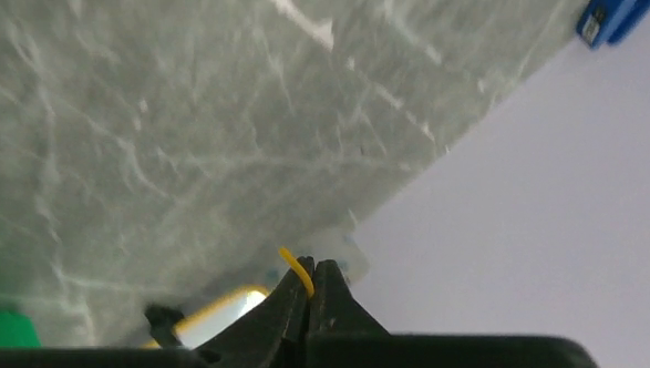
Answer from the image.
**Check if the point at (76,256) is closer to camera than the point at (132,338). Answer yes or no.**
yes

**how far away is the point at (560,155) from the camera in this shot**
Around 17.9 inches.

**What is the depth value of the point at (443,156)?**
19.6 inches.

